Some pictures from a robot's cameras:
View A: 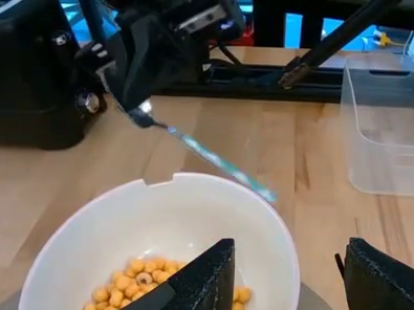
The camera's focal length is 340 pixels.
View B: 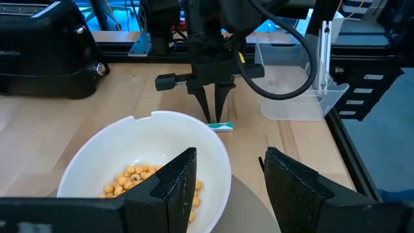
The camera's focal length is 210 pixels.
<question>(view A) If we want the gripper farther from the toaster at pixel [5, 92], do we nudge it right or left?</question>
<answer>right</answer>
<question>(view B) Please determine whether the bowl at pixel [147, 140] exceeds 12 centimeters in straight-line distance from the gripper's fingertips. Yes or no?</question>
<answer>yes</answer>
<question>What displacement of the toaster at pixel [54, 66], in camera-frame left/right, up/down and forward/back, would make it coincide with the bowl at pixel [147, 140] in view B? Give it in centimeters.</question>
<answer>right 20.3 centimeters, down 12.8 centimeters, back 9.0 centimeters</answer>
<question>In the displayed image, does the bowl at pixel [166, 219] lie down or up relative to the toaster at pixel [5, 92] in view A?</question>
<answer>down</answer>
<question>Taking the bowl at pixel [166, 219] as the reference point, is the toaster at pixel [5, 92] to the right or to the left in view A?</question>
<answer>left</answer>
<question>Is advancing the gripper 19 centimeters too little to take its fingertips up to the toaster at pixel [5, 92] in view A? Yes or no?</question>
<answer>yes</answer>
